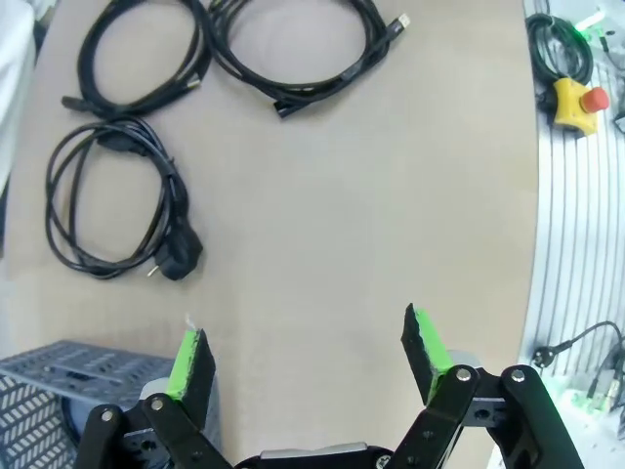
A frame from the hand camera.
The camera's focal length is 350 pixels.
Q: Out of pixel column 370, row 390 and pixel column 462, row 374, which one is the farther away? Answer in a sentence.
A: As for pixel column 370, row 390 and pixel column 462, row 374, the farther away is pixel column 370, row 390.
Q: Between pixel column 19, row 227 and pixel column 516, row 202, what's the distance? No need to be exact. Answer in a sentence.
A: In the real scene, pixel column 19, row 227 and pixel column 516, row 202 are separated by 547 mm, point to point.
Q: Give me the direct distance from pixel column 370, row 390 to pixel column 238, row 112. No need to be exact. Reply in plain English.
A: Straight-line distance, pixel column 370, row 390 to pixel column 238, row 112: 292 mm.
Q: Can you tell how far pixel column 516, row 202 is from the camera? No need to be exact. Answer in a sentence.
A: Pixel column 516, row 202 lies at roughly 321 mm from the camera.
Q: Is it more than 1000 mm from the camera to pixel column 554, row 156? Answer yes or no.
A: No.
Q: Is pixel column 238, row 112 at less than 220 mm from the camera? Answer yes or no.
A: No.
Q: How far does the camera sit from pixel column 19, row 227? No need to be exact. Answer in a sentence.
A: From where the picture was taken, pixel column 19, row 227 is about 307 mm away.
